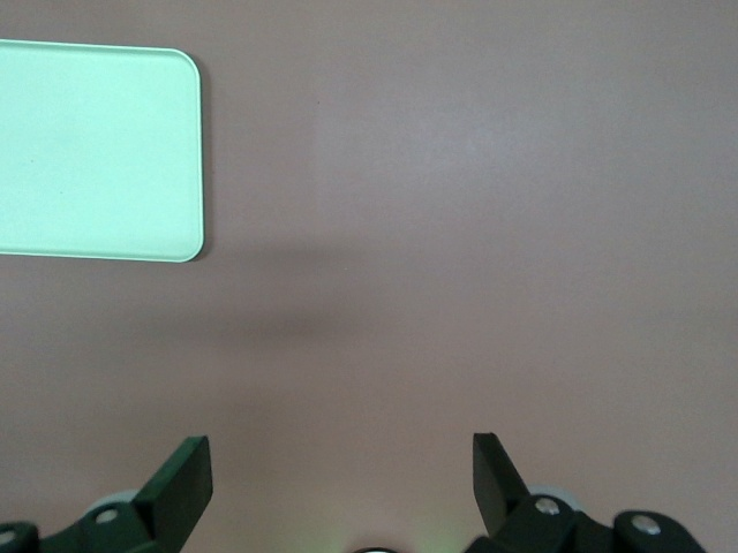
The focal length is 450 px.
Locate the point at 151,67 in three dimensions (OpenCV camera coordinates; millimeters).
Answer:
(-275, -264, 553)

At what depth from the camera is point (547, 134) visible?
565 millimetres

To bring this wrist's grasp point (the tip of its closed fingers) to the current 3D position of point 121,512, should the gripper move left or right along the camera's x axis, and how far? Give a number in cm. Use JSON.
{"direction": "left", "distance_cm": 4.9}

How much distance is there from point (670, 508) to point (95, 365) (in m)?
0.884

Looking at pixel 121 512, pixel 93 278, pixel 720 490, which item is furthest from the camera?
pixel 720 490

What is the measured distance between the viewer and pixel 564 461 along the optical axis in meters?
0.659

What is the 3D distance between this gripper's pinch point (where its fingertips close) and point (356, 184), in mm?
456

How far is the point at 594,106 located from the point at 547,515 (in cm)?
58.4

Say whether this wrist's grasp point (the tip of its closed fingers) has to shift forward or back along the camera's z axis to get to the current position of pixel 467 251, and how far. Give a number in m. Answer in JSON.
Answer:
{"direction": "forward", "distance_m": 0.434}

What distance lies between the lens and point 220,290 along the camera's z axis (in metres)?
0.614

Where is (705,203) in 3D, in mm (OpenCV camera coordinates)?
(437, -99, 580)

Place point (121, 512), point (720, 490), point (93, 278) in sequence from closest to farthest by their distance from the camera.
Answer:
point (121, 512) → point (93, 278) → point (720, 490)

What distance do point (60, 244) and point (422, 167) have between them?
0.497 m

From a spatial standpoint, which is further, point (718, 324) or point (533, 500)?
point (718, 324)

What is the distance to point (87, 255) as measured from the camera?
0.602 m

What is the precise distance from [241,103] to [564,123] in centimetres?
41.0

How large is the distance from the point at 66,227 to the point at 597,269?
718 millimetres

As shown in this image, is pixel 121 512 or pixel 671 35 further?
pixel 671 35

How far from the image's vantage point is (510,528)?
9.7 centimetres

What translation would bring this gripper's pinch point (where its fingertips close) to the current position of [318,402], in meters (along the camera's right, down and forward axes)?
(-0.066, 0.120, 0.482)

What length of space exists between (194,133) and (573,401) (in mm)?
637

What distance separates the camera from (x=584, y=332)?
0.618m

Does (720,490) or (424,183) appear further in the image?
(720,490)

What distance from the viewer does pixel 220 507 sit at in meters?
0.684

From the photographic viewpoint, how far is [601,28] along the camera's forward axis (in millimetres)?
540

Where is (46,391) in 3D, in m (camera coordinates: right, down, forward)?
(-0.477, 0.166, 0.648)

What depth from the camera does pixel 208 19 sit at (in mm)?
543
